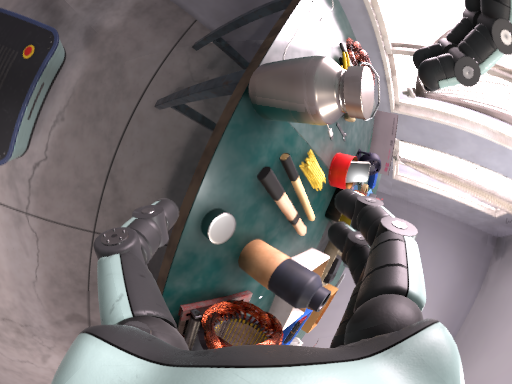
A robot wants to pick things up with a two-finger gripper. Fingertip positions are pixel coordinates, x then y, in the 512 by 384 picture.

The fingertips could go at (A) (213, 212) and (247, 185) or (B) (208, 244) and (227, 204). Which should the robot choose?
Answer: B

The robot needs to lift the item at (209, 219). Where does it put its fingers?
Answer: [[202, 242], [230, 206]]

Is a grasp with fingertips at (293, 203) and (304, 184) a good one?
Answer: Yes

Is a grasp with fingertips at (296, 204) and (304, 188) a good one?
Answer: Yes

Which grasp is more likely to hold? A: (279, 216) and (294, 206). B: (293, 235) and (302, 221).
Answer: A

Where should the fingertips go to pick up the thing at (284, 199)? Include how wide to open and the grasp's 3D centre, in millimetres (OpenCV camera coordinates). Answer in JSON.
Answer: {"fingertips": [[280, 217], [291, 201]], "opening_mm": 46, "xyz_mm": [67, 39, 425]}

